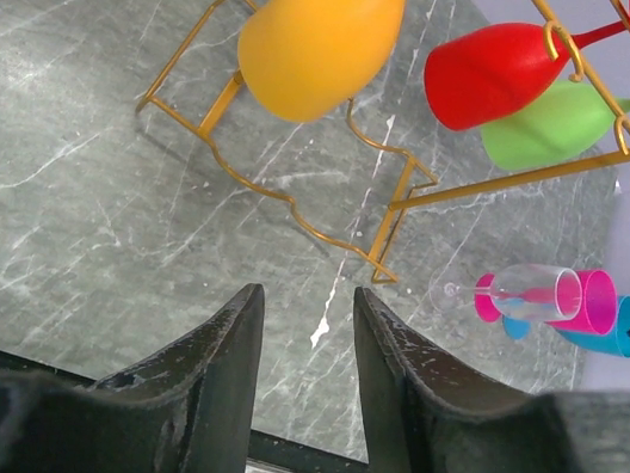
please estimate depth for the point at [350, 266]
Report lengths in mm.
577 millimeters
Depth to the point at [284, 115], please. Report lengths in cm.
31.6 centimeters
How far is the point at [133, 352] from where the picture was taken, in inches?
16.9 inches
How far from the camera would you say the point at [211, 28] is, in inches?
19.4 inches
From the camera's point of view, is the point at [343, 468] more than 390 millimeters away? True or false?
true
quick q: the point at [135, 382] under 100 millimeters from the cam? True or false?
true
